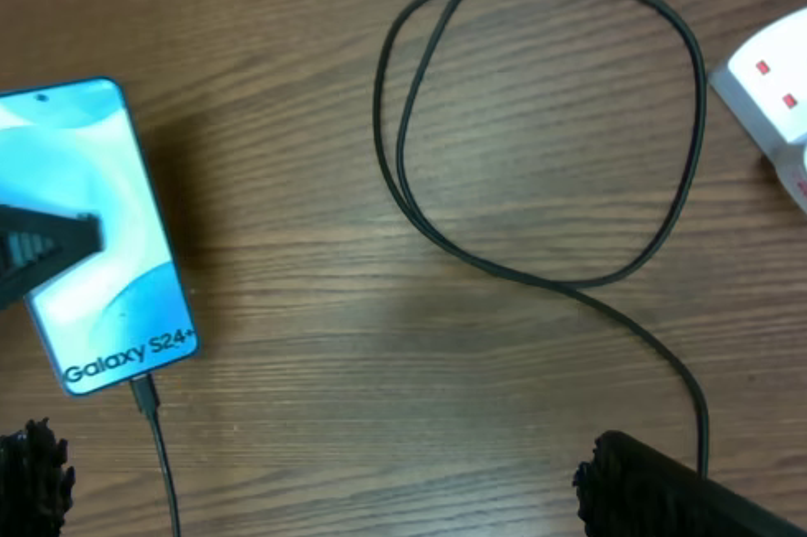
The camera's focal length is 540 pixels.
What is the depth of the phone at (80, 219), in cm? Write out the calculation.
Real size ~ 15.3 cm
Edges: (32, 90), (137, 372)
Size in pixels = sqrt((137 - 32)**2 + (372 - 90)**2) = 301 px
Distance from the camera = focal length * real size / size in pixels = 540 * 15.3 / 301 = 27.4 cm
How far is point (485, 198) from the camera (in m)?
0.334
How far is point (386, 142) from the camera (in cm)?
34.4
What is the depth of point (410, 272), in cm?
34.4
